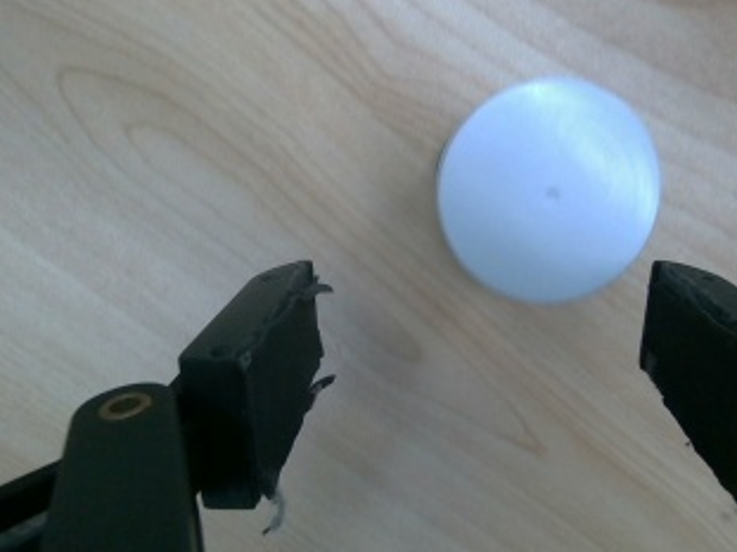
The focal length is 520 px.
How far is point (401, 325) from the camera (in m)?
0.15
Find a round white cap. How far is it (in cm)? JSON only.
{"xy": [550, 174], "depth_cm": 9.0}
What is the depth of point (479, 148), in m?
0.09
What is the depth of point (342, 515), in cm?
16.4
